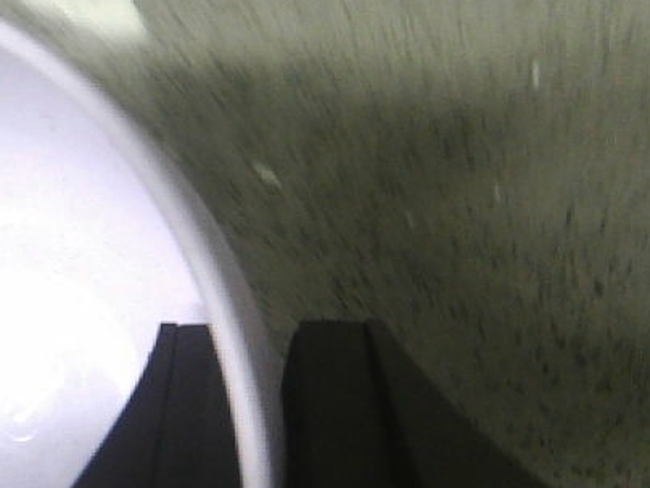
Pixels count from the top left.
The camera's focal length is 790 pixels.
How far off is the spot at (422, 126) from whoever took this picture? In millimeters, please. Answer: 249
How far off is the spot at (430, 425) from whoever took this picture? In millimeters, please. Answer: 90
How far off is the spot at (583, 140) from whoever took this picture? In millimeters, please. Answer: 248
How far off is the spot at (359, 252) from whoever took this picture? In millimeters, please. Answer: 243
